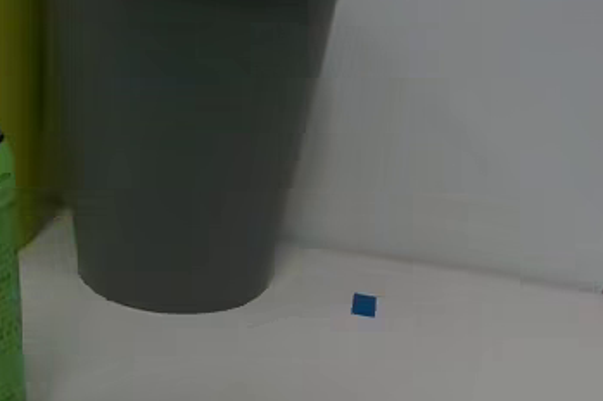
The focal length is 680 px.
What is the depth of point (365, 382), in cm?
45.4
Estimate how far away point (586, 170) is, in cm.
58.6
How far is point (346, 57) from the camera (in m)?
0.570
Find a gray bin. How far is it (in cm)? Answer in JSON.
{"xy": [184, 132], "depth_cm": 42.7}
